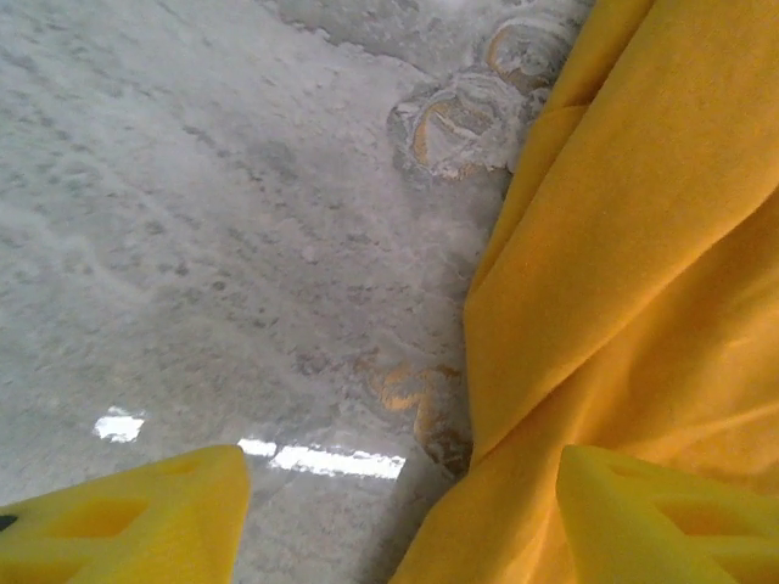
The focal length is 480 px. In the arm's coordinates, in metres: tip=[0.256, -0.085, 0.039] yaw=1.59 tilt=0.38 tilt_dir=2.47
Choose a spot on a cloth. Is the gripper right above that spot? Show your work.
Cloth: pixel (623, 303)
Going straight down, the gripper lands at: (374, 416)
Offset right in the image ~ 0.044 m
Offset up in the image ~ 0.031 m
Image right, in the arm's axes = (cos(yaw), sin(yaw)) = (cos(1.59), sin(1.59)) = (-0.019, 1.000)
Image up, in the arm's axes = (-sin(yaw), cos(yaw)) = (-1.000, -0.019)
Move = offset right * image right + offset up * image up = 0.044 * (-0.019, 1.000) + 0.031 * (-1.000, -0.019) = (-0.032, 0.043) m
Target = tip + move = (0.256, -0.085) + (-0.032, 0.043) = (0.224, -0.042) m
Length of the move = sqrt((-0.032)**2 + 0.043**2) = 0.054 m
Lined up (within 0.02 m)? 0.054 >= 0.02, so no
